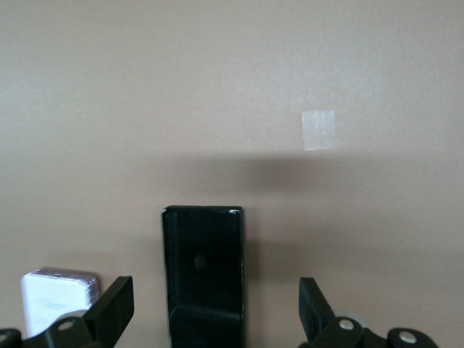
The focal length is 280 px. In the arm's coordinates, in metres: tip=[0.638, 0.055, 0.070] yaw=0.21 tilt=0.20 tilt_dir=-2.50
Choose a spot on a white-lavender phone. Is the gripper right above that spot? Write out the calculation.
White-lavender phone: pixel (57, 293)
Going straight down, the gripper lands at: (237, 237)
Error right in the picture ≈ -0.182 m
Error up in the picture ≈ -0.069 m
Picture right, in the arm's axes = (cos(yaw), sin(yaw)) = (cos(0.21), sin(0.21)) = (0.978, 0.208)
Picture up, in the arm's axes = (-sin(yaw), cos(yaw)) = (-0.208, 0.978)
Move = error right × picture right + error up × picture up = -0.182 × (0.978, 0.208) + (-0.069) × (-0.208, 0.978) = (-0.164, -0.105) m
New position = tip + move = (0.638, 0.055) + (-0.164, -0.105) = (0.474, -0.050) m
Length of the move = √((-0.164)² + (-0.105)²) = 0.195 m
Lined up (within 0.02 m)? 0.195 ≥ 0.02, so no
